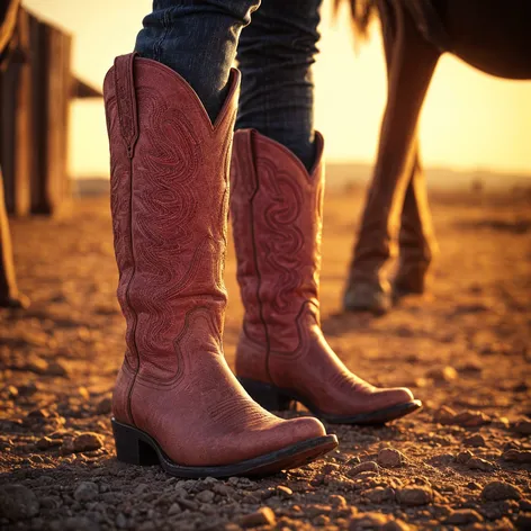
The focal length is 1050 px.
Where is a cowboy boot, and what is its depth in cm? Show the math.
Pixel: (181, 287)
Edges: (144, 61), (215, 476)
Size in the image = √((215 - 144)² + (476 - 61)²) = 421 px
Real size ≈ 45.7 cm
Distance from the camera = focal length × real size / size in the image = 1050 × 45.7 / 421 = 114.0 cm
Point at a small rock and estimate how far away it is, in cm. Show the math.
Pixel: (464, 516)
Edges: (444, 520), (480, 515)
Size in the image = √((480 - 444)² + (520 - 515)²) = 36 px
Real size ≈ 3.5 cm
Distance from the camera = focal length × real size / size in the image = 1050 × 3.5 / 36 = 102.1 cm
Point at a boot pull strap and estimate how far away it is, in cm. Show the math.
Pixel: (126, 100)
Edges: (123, 55), (131, 158)
Size in the image = √((131 - 123)² + (158 - 55)²) = 103 px
Real size ≈ 11.1 cm
Distance from the camera = focal length × real size / size in the image = 1050 × 11.1 / 103 = 113.2 cm
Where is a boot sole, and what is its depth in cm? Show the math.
Pixel: (255, 466)
Edges: (116, 452), (334, 448)
Size in the image = √((334 - 116)² + (452 - 448)²) = 218 px
Real size ≈ 22.6 cm
Distance from the camera = focal length × real size / size in the image = 1050 × 22.6 / 218 = 108.9 cm
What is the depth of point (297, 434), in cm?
107.4
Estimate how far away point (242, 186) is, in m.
1.358
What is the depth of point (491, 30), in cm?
166.8
